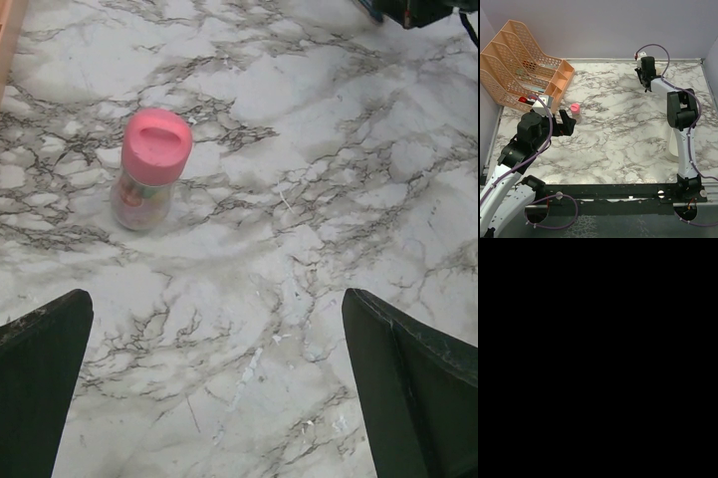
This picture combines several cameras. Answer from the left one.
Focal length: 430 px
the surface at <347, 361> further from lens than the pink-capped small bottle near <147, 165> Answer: yep
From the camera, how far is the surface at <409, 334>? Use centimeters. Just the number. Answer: 10.0
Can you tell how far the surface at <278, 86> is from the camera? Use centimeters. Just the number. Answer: 47.3
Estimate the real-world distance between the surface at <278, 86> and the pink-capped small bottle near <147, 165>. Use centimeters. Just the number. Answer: 26.3
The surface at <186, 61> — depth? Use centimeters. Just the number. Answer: 44.3
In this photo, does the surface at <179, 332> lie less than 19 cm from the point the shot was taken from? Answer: nope
